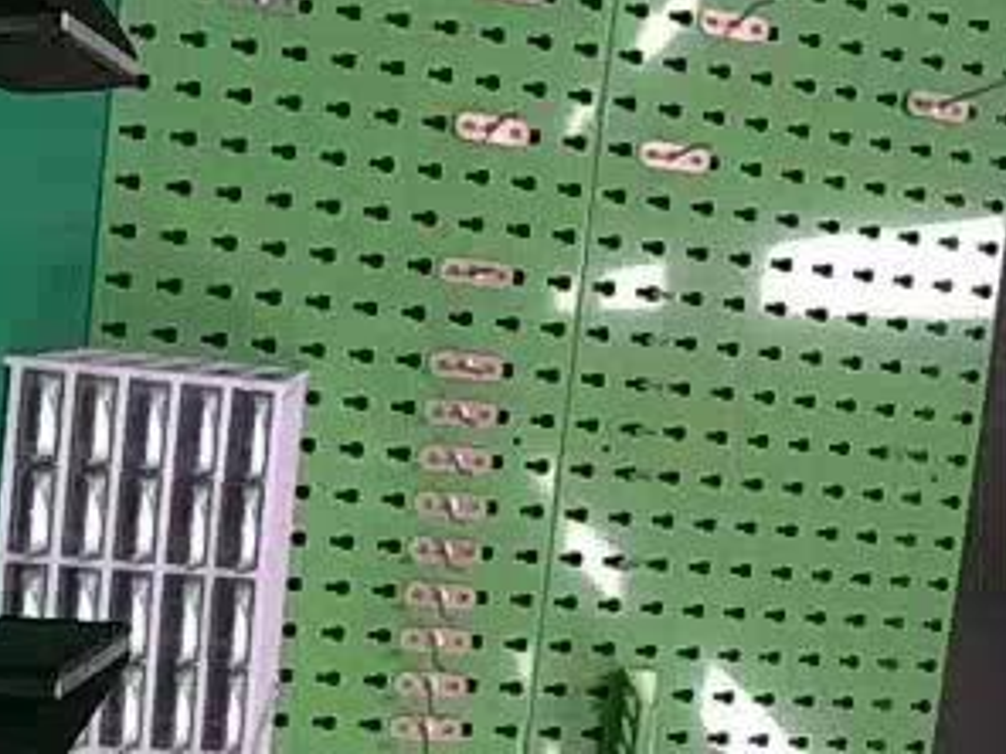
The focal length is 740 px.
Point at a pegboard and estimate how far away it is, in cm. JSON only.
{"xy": [722, 317], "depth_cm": 80.7}
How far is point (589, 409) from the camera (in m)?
0.796
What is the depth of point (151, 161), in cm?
72.9
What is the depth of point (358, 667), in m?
0.783
